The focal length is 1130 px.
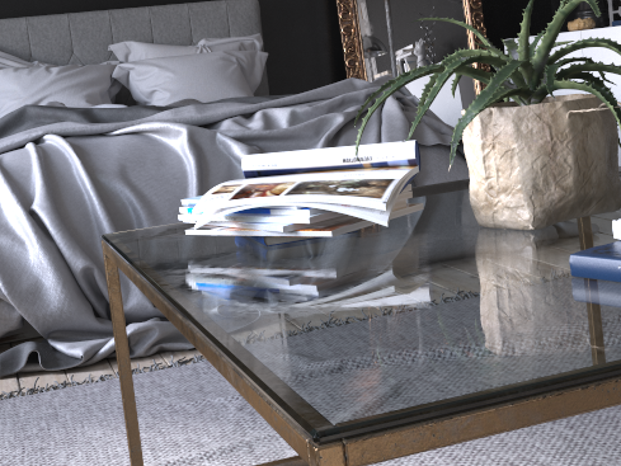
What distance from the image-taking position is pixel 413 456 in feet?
7.95

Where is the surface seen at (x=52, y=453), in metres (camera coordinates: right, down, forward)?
(-0.61, 0.52, 2.76)

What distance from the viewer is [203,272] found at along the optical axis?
170 centimetres

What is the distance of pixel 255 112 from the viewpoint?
4.58 meters

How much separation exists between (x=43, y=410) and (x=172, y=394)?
35cm

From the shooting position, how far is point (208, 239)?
2.03 m

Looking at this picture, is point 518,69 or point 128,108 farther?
point 128,108

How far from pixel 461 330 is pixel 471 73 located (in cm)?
68

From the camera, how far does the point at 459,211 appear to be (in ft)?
6.60

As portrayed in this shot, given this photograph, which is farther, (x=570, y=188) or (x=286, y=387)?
(x=570, y=188)

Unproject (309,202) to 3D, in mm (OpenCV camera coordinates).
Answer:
(-1, -48, 1753)

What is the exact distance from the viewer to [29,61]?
6398mm

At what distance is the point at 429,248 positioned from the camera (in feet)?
5.49

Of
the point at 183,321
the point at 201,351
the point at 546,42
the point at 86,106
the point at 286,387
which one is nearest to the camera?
the point at 286,387

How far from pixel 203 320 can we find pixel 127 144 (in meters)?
2.95

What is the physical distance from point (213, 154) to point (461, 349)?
3.18m

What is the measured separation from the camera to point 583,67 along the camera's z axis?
1.75m

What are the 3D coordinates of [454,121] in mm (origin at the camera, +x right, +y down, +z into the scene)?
(924, -719, 7182)

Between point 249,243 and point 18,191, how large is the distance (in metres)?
2.26

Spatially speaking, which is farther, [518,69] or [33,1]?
[33,1]

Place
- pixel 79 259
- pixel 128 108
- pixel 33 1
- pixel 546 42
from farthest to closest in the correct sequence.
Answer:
1. pixel 33 1
2. pixel 128 108
3. pixel 79 259
4. pixel 546 42

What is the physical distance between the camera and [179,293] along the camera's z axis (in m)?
1.55

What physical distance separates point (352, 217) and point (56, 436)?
1.38 m
